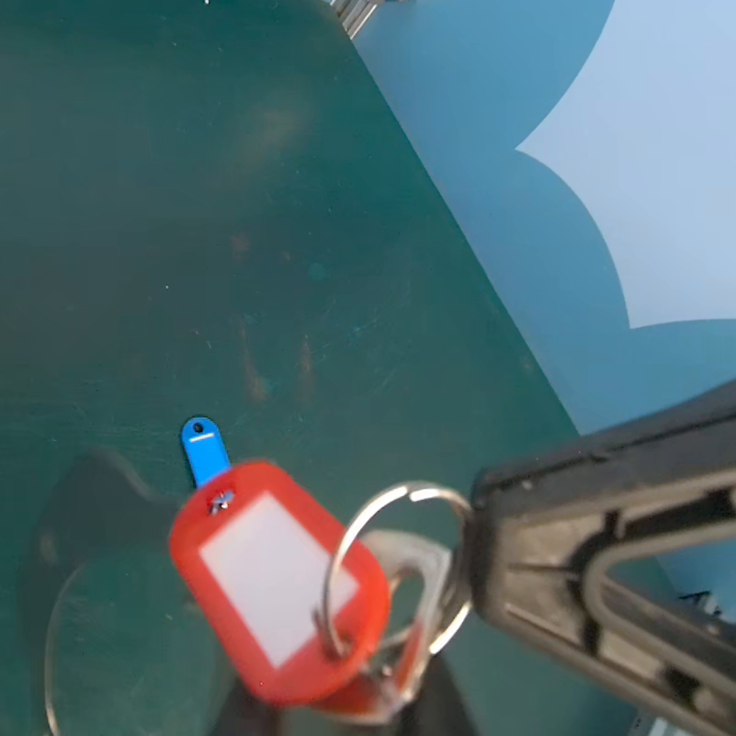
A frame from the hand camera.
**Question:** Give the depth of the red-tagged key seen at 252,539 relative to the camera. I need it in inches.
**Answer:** That's 4.0 in.

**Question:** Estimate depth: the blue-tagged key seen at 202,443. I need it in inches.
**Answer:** Maybe 13.6 in.

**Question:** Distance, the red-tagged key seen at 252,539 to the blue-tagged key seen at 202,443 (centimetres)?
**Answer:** Around 25.5 cm, point to point.

